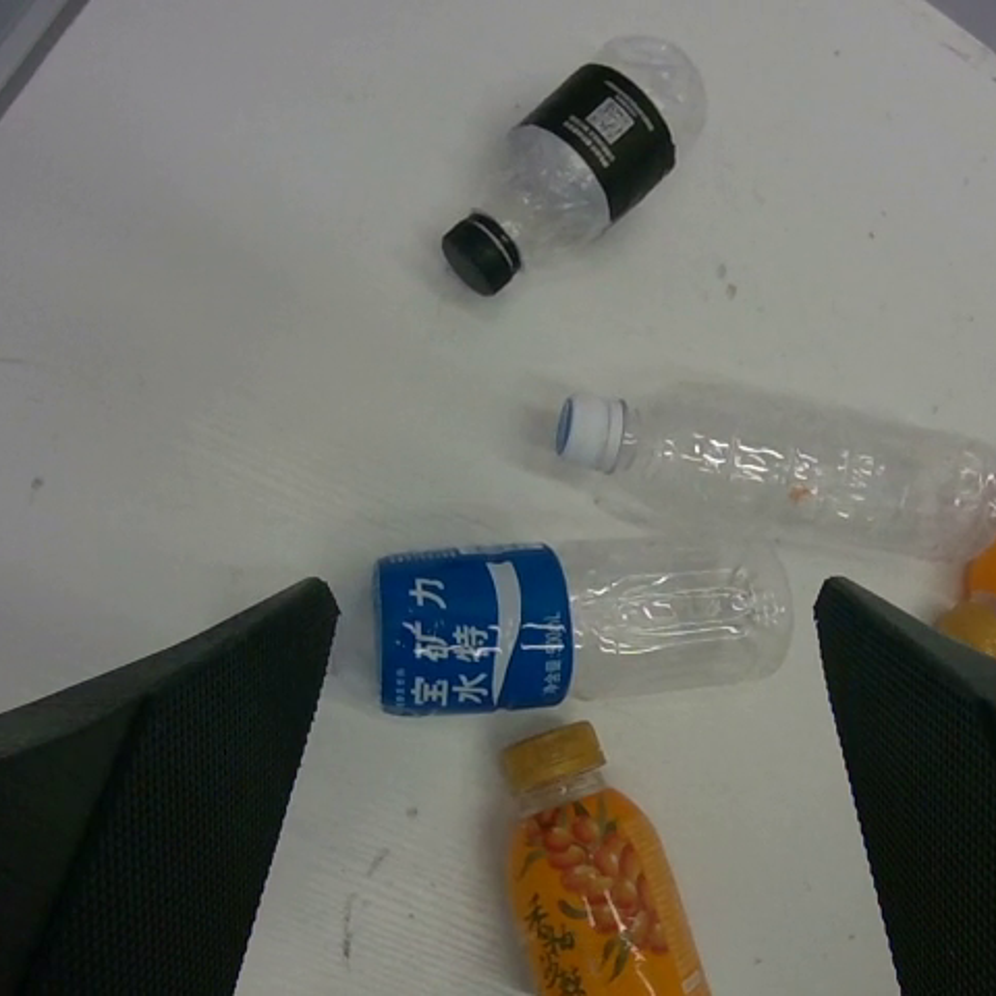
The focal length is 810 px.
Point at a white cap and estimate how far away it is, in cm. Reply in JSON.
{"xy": [588, 436], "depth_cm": 33.3}
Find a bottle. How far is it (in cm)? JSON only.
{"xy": [588, 154], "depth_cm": 33.0}
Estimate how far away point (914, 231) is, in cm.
45.6
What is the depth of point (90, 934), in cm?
8.0
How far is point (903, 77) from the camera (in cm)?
46.9
